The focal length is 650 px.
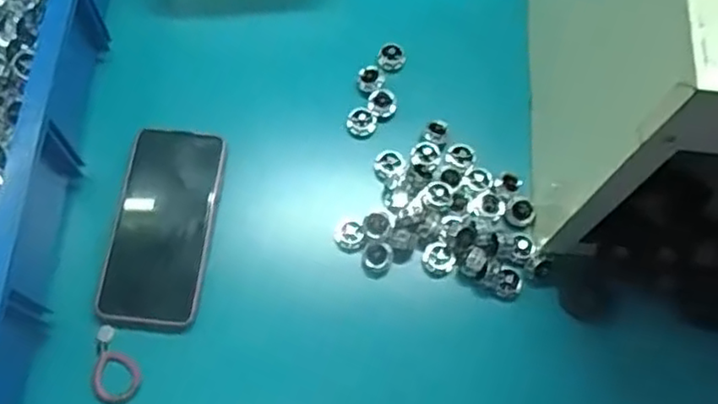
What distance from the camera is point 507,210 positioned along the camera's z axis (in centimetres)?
57.3

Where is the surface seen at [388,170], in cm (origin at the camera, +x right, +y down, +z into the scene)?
(2.6, -2.8, 57.7)

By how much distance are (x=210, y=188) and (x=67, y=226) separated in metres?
0.125

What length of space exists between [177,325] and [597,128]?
39.4cm

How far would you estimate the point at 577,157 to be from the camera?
58.4cm

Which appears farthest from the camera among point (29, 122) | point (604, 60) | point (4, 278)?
point (604, 60)

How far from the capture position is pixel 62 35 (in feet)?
1.650

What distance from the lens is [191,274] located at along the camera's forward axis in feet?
1.738

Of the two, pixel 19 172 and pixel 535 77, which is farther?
pixel 535 77

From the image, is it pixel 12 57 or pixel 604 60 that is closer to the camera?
pixel 12 57

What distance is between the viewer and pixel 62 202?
1.828ft

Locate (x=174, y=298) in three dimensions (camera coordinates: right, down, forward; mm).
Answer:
(-147, 77, 521)

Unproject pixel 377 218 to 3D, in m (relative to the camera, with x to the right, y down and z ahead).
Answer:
(0.015, 0.014, 0.546)

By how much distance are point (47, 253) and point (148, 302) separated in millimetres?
100

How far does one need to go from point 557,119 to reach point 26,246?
0.471 meters

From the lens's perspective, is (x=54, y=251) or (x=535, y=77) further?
(x=535, y=77)

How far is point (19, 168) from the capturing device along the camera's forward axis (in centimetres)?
45.6

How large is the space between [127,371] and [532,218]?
358 millimetres

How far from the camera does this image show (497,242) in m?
0.553

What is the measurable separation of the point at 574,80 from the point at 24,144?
45.8 cm

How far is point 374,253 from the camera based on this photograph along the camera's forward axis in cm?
54.6

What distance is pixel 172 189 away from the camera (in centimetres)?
55.8

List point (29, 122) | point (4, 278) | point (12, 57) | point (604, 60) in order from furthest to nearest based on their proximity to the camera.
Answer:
point (604, 60)
point (12, 57)
point (29, 122)
point (4, 278)
